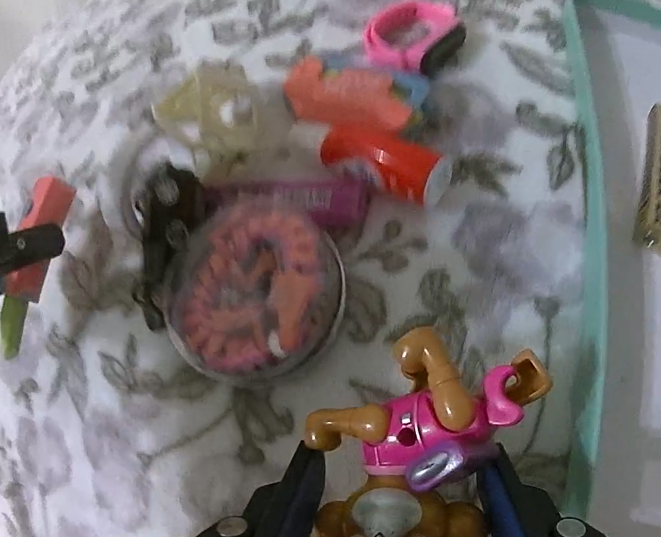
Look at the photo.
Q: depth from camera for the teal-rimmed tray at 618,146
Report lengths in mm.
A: approximately 151 mm
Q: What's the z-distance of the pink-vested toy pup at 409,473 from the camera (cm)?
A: approximately 8.6 cm
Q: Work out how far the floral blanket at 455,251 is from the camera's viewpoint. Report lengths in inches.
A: approximately 6.2 in
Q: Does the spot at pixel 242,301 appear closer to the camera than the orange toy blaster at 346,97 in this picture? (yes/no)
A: yes
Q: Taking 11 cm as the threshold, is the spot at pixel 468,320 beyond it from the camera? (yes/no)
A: yes
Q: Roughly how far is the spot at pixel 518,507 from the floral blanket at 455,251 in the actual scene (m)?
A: approximately 0.107 m
